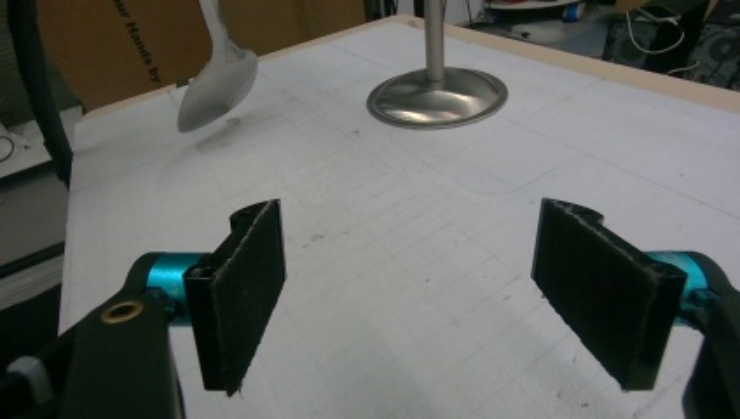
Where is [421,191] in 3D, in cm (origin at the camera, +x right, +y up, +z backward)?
(3.9, 1.3, -28.6)

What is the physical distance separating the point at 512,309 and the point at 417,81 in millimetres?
286

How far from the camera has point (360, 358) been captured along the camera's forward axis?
0.622 ft

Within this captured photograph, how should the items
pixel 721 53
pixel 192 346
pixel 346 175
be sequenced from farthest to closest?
pixel 721 53, pixel 346 175, pixel 192 346

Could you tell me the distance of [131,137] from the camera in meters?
0.434

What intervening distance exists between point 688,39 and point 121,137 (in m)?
1.855

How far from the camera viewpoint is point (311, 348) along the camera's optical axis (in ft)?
0.647

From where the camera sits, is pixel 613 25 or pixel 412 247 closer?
pixel 412 247

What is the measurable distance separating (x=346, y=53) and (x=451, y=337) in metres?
0.478

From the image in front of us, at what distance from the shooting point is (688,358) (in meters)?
0.168

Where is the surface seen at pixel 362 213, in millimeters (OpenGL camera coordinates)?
(-5, -3, -275)

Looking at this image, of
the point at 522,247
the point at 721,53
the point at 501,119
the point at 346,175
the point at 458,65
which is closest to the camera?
the point at 522,247

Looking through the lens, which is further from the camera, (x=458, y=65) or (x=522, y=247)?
(x=458, y=65)

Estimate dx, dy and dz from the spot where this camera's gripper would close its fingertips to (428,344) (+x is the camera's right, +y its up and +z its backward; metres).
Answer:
(0.021, -0.061, -0.078)

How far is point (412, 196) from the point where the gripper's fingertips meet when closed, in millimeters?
172

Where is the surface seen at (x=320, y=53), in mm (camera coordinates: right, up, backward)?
(-75, 237, -576)

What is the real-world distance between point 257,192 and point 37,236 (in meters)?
1.525

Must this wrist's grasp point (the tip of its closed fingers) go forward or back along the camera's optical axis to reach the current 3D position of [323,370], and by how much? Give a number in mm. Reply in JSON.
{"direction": "forward", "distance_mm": 74}

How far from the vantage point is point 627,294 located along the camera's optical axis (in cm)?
7.0

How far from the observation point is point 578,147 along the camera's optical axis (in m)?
0.301

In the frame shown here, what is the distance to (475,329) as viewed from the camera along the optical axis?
193 millimetres

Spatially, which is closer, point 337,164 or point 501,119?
point 337,164

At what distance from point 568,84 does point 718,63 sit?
156.7cm

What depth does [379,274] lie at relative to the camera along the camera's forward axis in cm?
22.9

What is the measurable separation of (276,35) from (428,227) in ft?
5.277

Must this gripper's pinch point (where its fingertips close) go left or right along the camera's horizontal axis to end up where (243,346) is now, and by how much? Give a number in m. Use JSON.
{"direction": "left", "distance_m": 0.034}

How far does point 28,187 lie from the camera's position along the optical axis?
5.425ft
